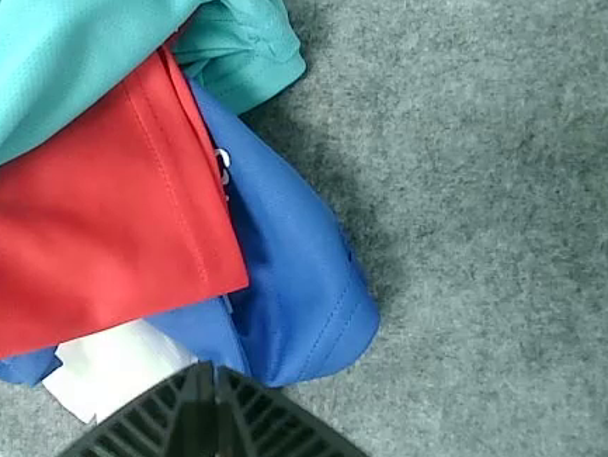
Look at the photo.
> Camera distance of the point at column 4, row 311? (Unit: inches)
7.3 inches
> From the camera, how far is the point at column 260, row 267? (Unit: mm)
249 millimetres
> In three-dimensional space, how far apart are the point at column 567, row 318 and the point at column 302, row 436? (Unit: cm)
18.8 centimetres
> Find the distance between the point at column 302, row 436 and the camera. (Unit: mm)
105 millimetres
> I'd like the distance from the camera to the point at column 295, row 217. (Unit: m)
0.236 metres
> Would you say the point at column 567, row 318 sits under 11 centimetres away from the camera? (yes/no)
No
